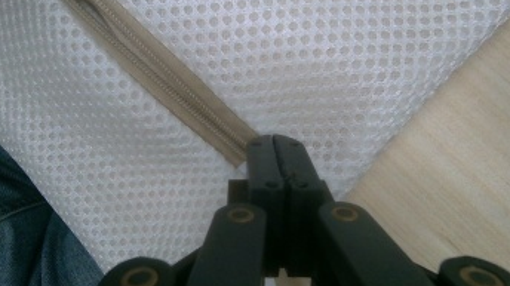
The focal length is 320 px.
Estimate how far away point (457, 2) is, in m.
0.10
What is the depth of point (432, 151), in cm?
10.3
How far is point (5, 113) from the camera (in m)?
0.12
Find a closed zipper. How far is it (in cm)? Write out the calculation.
Location: (144, 55)
Edge pixels: (127, 70), (156, 39)
Size in pixels = √((156 - 127)² + (70 - 39)²) = 42 px
True size ≈ 1.5 cm
Depth = focal length × true size / size in pixels = 320 × 1.5 / 42 = 11.4 cm
